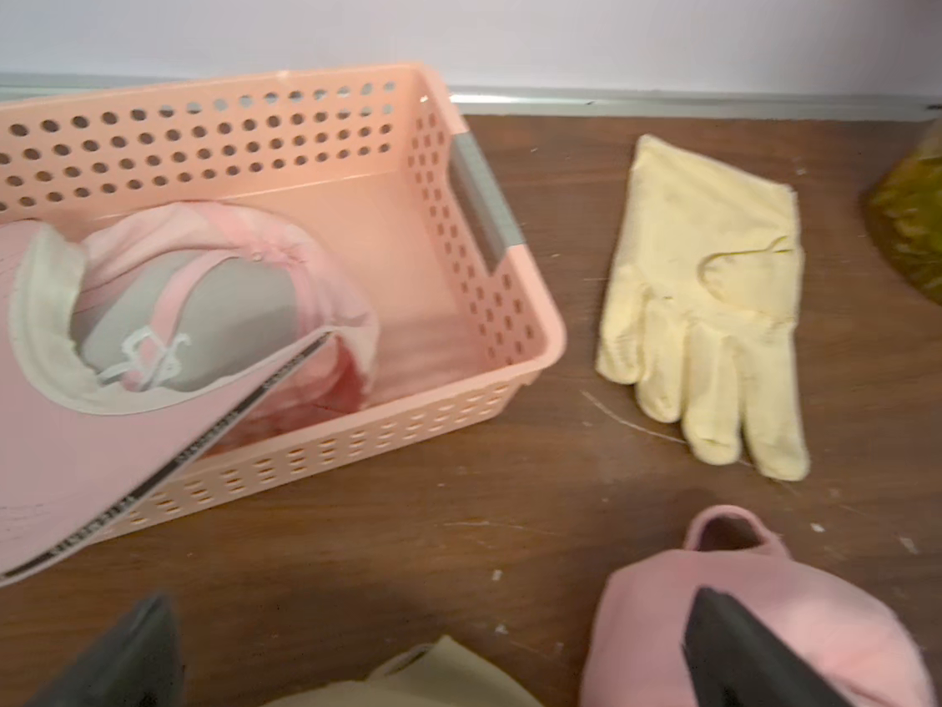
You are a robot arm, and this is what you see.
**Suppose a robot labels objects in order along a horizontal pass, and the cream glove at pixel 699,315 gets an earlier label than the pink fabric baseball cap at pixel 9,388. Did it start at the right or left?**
Right

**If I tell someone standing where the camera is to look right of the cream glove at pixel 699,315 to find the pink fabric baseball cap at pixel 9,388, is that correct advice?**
No

